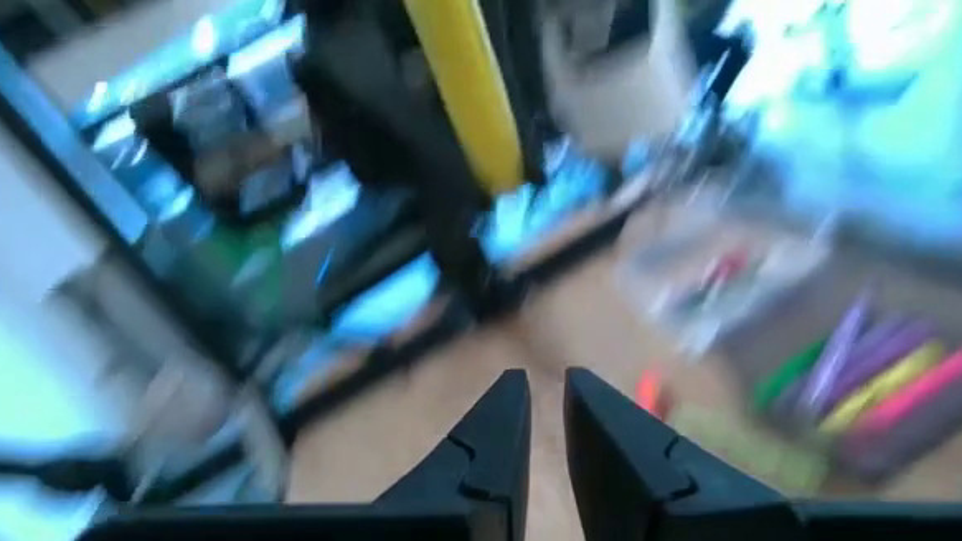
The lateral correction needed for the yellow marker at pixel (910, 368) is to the right.
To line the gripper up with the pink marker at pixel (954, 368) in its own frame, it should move 32.3 cm right and 12.9 cm down.
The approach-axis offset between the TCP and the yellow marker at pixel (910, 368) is 26.3 cm.
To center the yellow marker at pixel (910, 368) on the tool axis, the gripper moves 30.0 cm right and 13.6 cm down.
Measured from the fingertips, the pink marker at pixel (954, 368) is 42.9 cm away.
